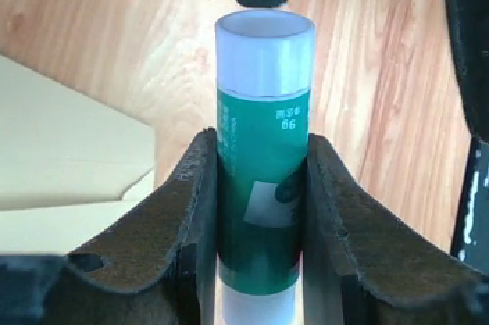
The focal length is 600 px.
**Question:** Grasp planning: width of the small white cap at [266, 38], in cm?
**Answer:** about 1.8 centimetres

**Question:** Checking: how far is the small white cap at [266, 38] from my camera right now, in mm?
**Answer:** about 110 millimetres

